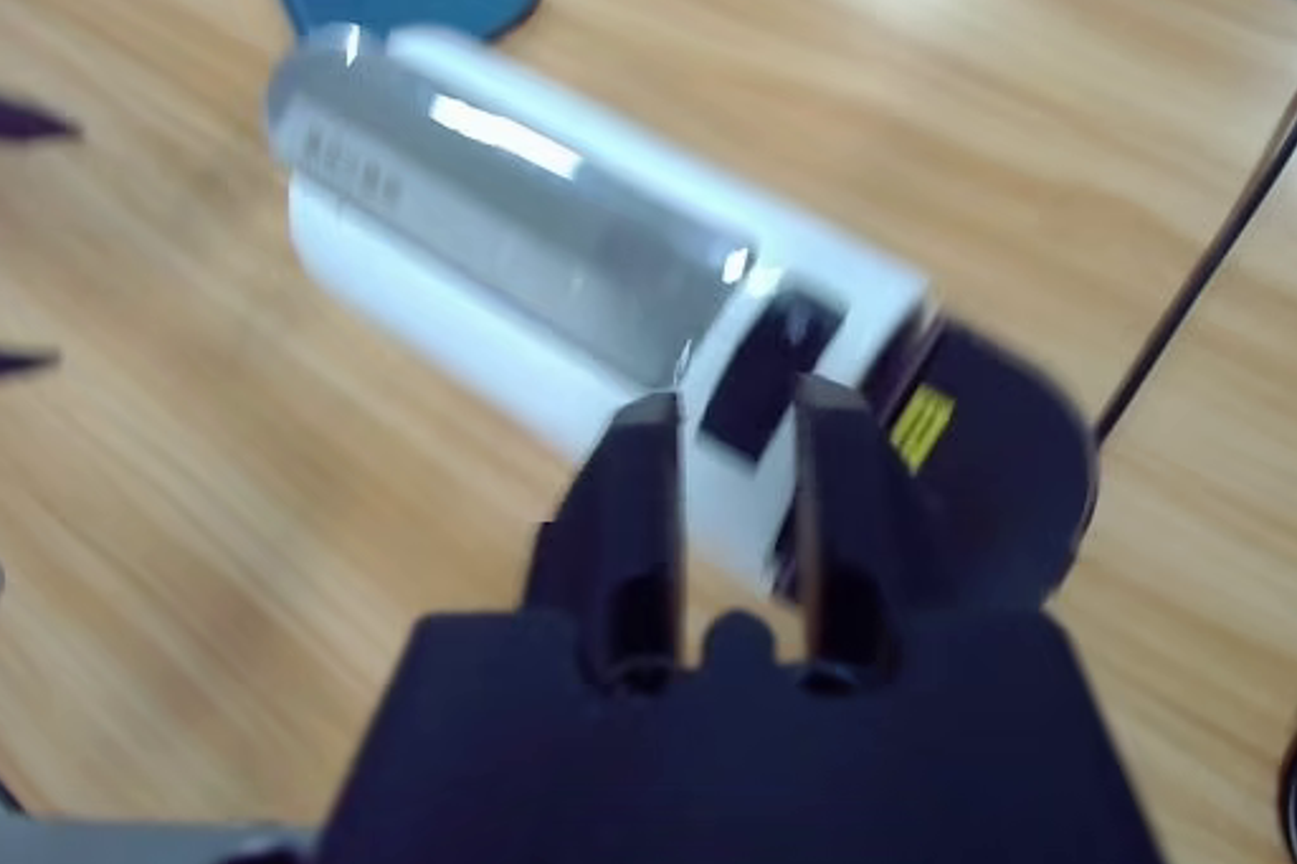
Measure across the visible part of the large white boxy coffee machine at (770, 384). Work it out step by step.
Physical span ≈ 28.5 cm
Endpoints: (285, 61), (1059, 577)
Apparent span = √((1059 - 285)² + (577 - 61)²) = 930 px
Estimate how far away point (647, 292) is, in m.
0.201
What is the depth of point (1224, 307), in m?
0.386
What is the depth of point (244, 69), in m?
0.533
